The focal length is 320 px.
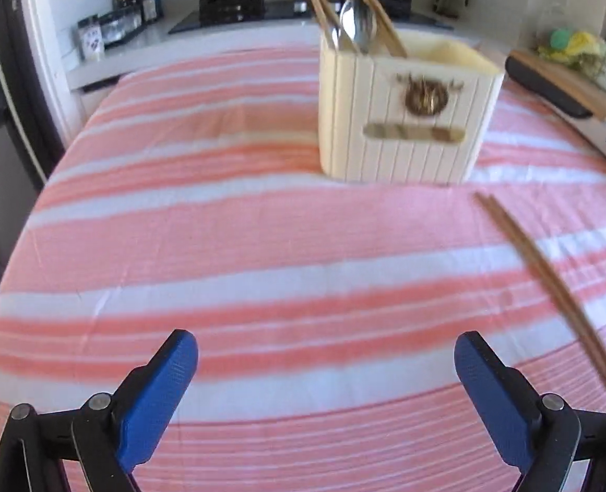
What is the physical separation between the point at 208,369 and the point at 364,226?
163 mm

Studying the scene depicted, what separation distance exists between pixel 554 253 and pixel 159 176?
0.404 m

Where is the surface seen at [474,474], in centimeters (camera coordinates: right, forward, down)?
(9.7, 13.4, 13.5)

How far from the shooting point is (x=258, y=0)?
0.719 metres

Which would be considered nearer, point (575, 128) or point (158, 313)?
point (158, 313)

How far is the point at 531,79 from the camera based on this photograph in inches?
19.42

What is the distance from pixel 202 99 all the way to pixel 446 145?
352 millimetres

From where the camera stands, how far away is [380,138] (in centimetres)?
26.2

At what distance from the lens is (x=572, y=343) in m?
0.180

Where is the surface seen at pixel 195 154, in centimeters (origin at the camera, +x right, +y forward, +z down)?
(-11.9, 33.2, -10.0)

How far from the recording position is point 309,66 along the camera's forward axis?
0.525m

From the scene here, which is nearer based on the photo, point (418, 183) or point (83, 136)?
point (418, 183)

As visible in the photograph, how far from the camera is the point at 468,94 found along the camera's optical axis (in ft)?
0.727

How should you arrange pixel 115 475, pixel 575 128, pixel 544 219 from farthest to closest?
pixel 575 128 → pixel 544 219 → pixel 115 475

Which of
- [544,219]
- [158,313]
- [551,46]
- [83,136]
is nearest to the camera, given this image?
[158,313]

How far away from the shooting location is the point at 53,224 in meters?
0.270

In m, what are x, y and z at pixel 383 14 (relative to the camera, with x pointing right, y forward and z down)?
(0.083, 0.274, -0.249)

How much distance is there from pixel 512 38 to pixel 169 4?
1195 mm

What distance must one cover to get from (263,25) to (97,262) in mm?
604

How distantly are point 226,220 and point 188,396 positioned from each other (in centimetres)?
14.7

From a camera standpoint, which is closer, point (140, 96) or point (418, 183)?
point (418, 183)

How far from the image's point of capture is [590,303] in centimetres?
20.2

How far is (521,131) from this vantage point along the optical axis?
38.6 cm
